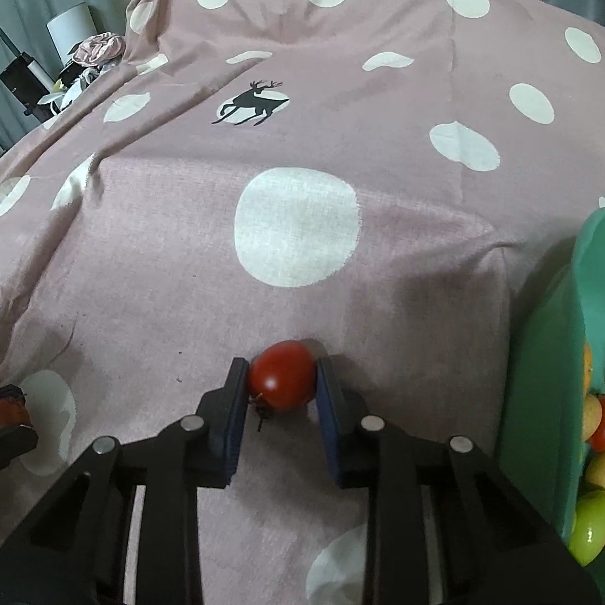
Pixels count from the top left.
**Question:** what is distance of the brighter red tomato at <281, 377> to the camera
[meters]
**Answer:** 0.104

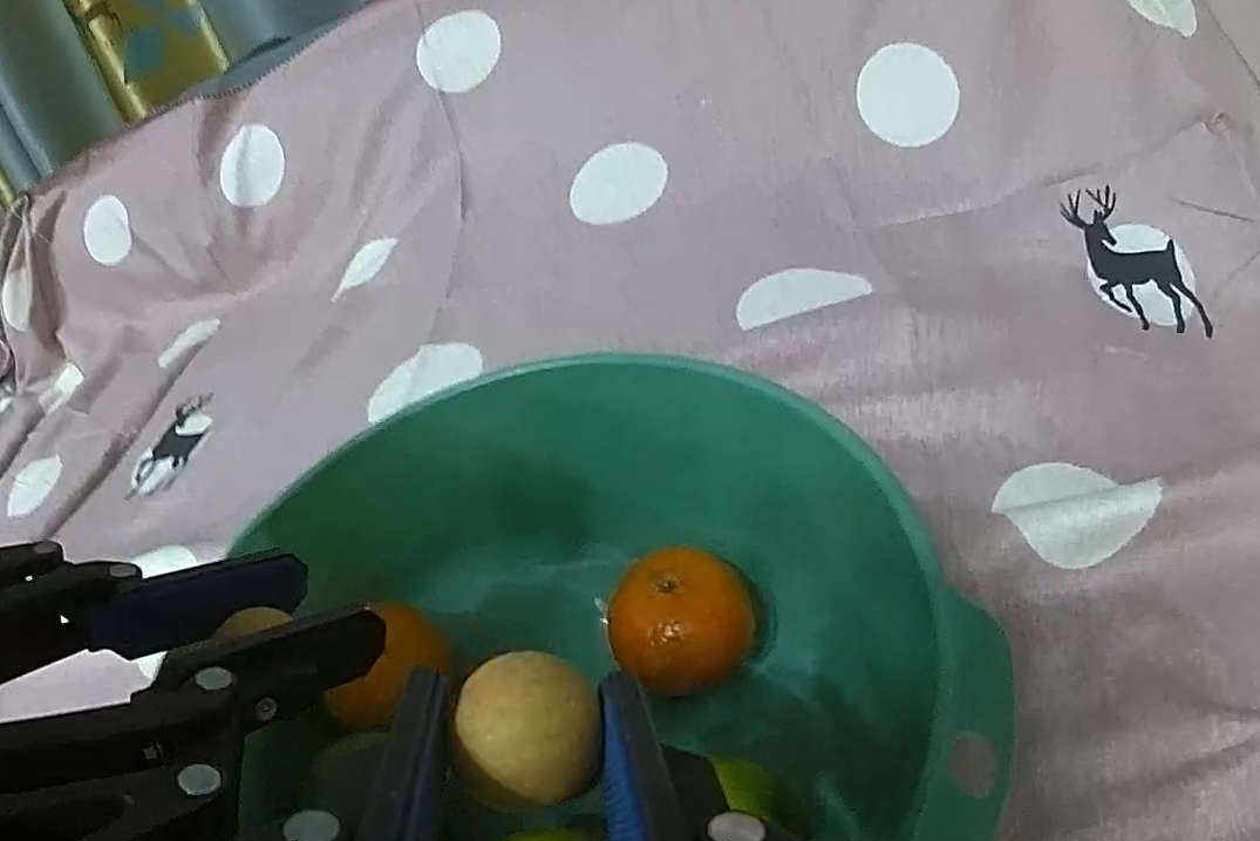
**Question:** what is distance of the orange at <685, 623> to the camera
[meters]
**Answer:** 0.193

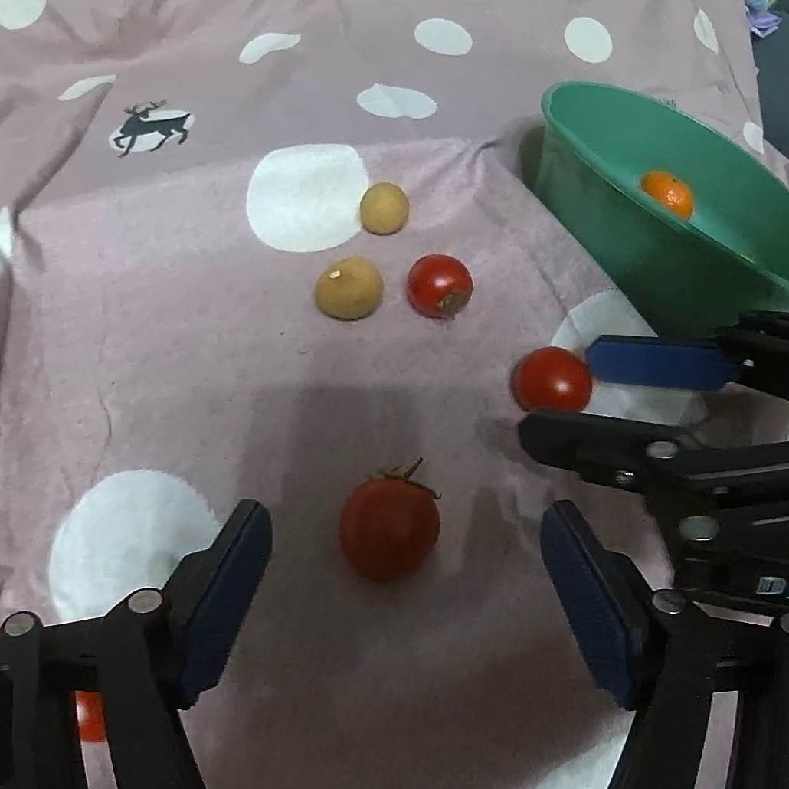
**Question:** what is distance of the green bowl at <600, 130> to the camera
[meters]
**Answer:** 0.276

